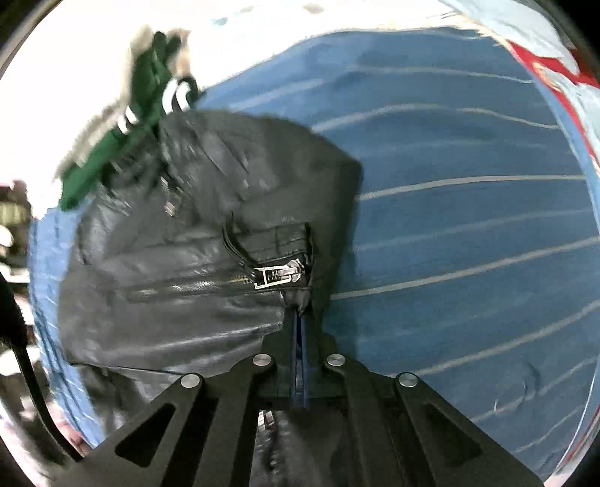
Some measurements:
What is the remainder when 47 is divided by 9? The remainder is 2.
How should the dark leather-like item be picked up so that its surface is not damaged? Grip a fold gently, avoiding the metal hardware.
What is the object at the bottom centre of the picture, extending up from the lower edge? It is a black robotic gripper with metal fasteners.
Which object, the point at <348, 81> or the point at <251, 109>, has more distance to the camera? The point at <251, 109>
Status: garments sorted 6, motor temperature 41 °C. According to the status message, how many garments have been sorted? The status message reports that 6 garments have been sorted.
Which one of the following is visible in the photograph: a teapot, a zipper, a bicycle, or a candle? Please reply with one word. Zipper
Tell me how far into the scene the blue striped bedsheet near <469, 210> sits, measured from the camera. 13.8 cm
